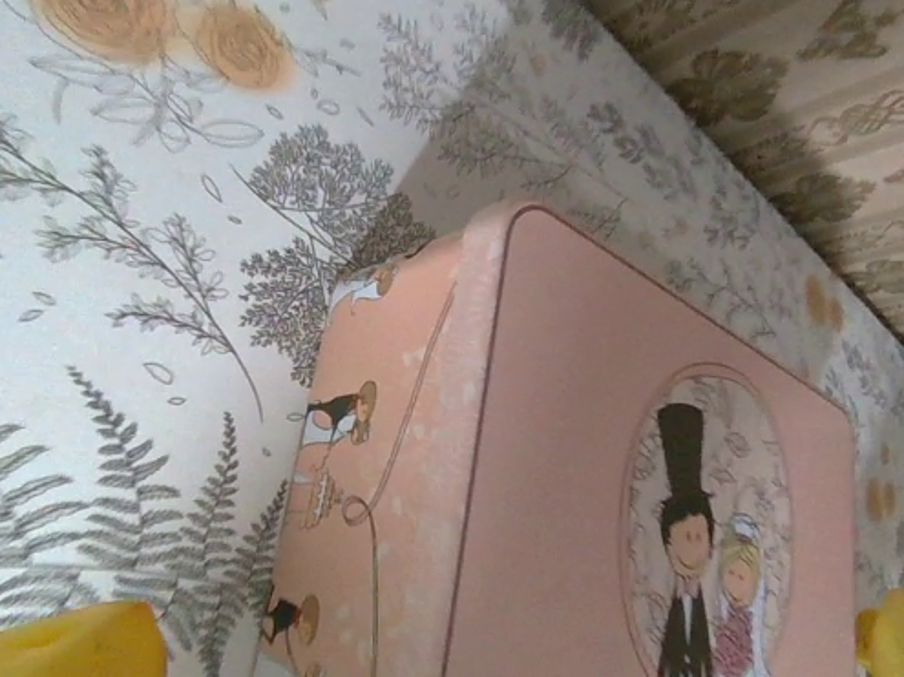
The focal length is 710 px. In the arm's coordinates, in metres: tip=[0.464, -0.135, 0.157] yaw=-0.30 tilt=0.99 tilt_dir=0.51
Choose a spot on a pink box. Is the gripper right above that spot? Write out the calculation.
Pink box: pixel (534, 535)
Where the gripper would land: (134, 576)
Error right in the image ≈ 0.065 m
Error up in the image ≈ 0.011 m
Image right, in the arm's axes = (cos(yaw), sin(yaw)) = (cos(-0.30), sin(-0.30)) = (0.955, -0.296)
Image up, in the arm's axes = (-sin(yaw), cos(yaw)) = (0.296, 0.955)
Move = error right × image right + error up × image up = 0.065 × (0.955, -0.296) + 0.011 × (0.296, 0.955) = (0.065, -0.009) m
Goal = tip + move = (0.464, -0.135) + (0.065, -0.009) = (0.529, -0.144) m
Length of the move = √(0.065² + (-0.009)²) = 0.066 m
Lined up (within 0.02 m)? 0.066 ≥ 0.02, so no
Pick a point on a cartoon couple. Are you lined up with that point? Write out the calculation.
Cartoon couple: pixel (696, 610)
Where the gripper would land: (134, 576)
Error right in the image ≈ 0.142 m
Error up in the image ≈ -0.016 m
Image right, in the arm's axes = (cos(yaw), sin(yaw)) = (cos(-0.30), sin(-0.30)) = (0.955, -0.296)
Image up, in the arm's axes = (-sin(yaw), cos(yaw)) = (0.296, 0.955)
Move = error right × image right + error up × image up = 0.142 × (0.955, -0.296) + (-0.016) × (0.296, 0.955) = (0.131, -0.057) m
Goal = tip + move = (0.464, -0.135) + (0.131, -0.057) = (0.595, -0.192) m
Length of the move = √(0.131² + (-0.057)²) = 0.143 m
Lined up (within 0.02 m)? 0.143 ≥ 0.02, so no
